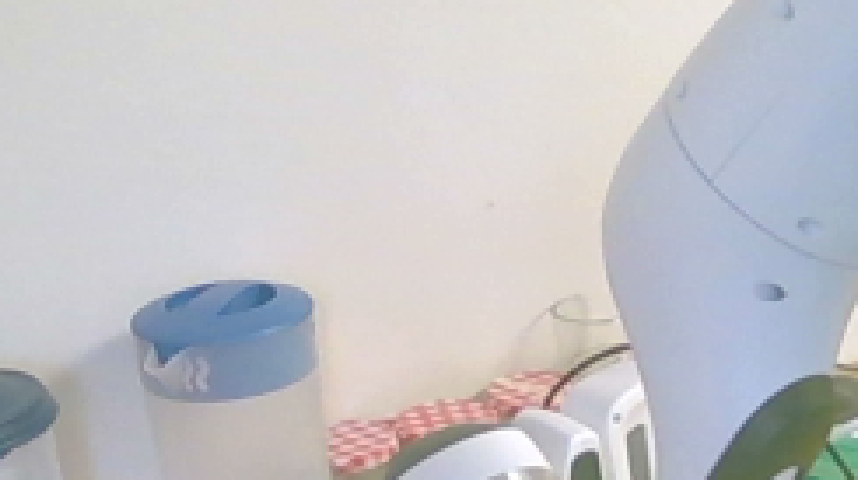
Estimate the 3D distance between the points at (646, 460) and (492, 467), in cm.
16.4
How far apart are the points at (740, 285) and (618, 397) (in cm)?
28.6
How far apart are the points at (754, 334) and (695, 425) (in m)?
0.045
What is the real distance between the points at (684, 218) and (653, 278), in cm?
2.9
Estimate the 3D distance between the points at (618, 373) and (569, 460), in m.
0.076
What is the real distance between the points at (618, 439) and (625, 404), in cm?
2.0
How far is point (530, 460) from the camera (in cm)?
69.0
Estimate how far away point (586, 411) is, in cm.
79.9
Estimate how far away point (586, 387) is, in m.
0.816
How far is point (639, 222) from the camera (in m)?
0.524
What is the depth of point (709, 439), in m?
0.541
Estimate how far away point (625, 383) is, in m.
0.805
